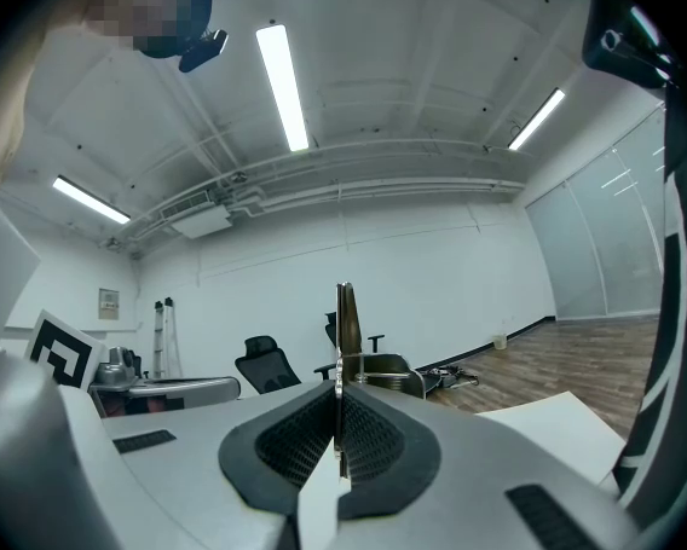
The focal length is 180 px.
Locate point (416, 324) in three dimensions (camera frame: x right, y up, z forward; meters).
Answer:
(1.082, -0.719, 2.535)

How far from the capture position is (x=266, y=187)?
2.623m

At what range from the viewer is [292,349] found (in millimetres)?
2357

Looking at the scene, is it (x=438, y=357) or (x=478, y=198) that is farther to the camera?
(x=478, y=198)

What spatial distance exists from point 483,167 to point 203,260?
5.549 m

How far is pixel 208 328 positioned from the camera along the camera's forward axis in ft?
7.675

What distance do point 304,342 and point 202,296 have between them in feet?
5.905

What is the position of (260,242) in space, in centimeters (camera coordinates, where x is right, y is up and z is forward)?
(-128.8, 52.3, 269.5)

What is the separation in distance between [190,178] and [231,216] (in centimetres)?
89.8

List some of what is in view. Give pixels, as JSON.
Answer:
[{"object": "clip", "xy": [345, 339]}]

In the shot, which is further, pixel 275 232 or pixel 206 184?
pixel 275 232

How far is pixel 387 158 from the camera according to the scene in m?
2.825

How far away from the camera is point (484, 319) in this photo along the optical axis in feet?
8.475

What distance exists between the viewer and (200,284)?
2.487 metres

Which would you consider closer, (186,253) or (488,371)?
(488,371)

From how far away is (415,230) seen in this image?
2.884 meters

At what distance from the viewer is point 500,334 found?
2536mm

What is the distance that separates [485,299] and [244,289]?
3889mm
